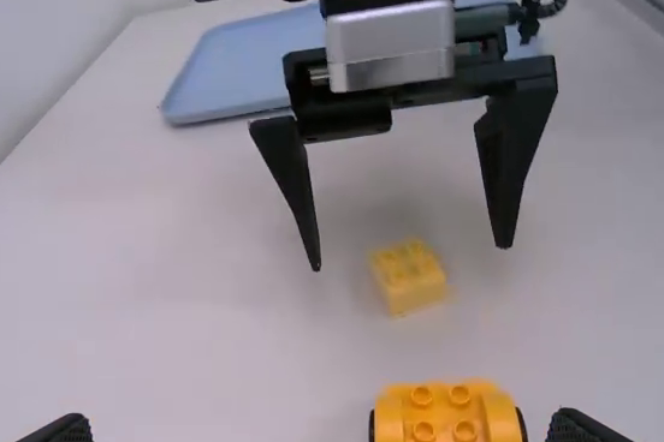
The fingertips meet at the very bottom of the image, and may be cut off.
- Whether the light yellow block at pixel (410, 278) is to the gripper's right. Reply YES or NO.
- YES
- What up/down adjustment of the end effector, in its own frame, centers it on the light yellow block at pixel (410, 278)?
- down 0.04 m
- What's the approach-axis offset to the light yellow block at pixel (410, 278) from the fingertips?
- 0.16 m
